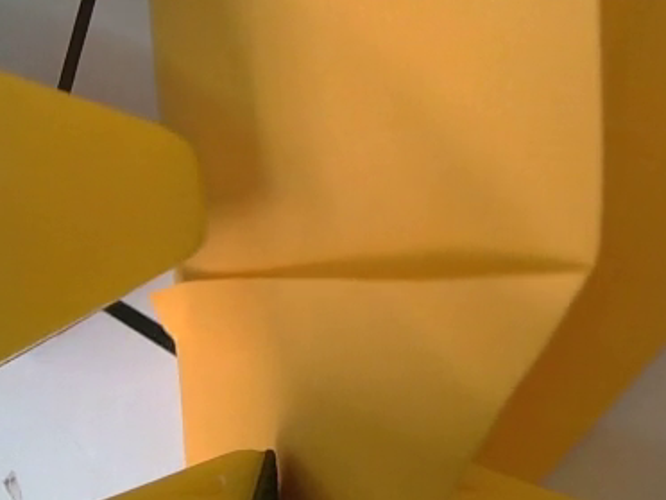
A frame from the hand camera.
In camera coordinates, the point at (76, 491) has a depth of 15 cm.
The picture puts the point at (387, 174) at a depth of 9 cm.
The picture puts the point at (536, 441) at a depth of 10 cm.
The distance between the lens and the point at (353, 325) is 8 cm.
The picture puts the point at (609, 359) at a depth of 10 cm.
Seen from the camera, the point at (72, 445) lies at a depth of 15 cm.
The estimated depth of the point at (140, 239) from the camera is 8 cm.
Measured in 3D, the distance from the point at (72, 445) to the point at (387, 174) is 10 cm.
